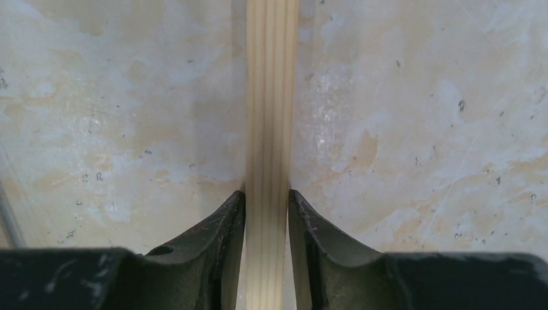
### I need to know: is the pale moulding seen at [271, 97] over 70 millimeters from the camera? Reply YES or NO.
YES

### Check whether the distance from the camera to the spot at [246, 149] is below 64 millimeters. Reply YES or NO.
NO

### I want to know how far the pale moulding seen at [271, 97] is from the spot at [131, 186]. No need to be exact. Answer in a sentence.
I get 85 millimeters.

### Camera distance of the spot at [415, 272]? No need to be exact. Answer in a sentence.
It's 32 millimeters away.

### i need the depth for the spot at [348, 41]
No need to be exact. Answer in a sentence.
Its depth is about 133 millimeters.

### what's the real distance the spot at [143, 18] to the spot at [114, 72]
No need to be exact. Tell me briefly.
Close to 27 millimeters.

